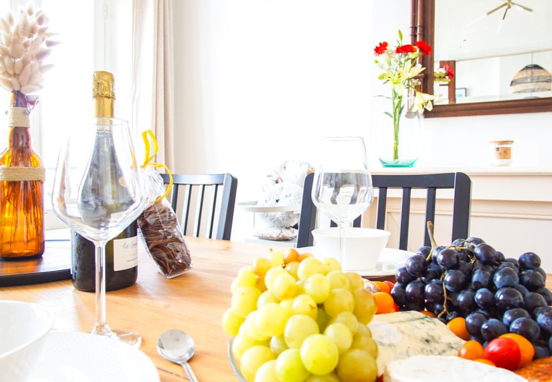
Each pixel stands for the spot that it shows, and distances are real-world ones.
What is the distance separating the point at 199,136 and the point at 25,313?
3.35 metres

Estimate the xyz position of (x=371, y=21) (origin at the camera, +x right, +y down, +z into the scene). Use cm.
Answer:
(62, -109, 265)

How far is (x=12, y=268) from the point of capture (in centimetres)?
84

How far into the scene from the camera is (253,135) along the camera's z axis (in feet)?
10.9

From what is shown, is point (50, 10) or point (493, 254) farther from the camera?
point (50, 10)

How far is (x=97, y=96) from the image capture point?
648mm

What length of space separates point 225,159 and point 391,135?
1.54 metres

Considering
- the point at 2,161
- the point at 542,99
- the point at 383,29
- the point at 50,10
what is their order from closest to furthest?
the point at 2,161 < the point at 542,99 < the point at 383,29 < the point at 50,10

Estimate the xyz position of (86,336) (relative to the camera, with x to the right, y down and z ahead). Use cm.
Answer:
(-19, 15, 43)

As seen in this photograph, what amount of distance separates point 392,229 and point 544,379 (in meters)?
2.17

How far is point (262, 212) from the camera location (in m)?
2.45

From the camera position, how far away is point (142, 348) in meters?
0.50

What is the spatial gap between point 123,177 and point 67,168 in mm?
64

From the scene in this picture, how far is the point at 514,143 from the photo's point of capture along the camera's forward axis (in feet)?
7.36

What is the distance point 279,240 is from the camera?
2.48 meters

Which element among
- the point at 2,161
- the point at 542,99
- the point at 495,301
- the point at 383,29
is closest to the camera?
the point at 495,301

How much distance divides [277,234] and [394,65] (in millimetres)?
1159

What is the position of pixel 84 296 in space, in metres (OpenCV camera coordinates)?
(-0.32, 0.18, 0.71)

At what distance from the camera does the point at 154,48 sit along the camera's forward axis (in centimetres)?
336

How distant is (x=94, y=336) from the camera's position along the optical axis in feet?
1.39

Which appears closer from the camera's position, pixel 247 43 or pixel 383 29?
pixel 383 29

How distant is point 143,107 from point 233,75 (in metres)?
0.77

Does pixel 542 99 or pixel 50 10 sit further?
pixel 50 10
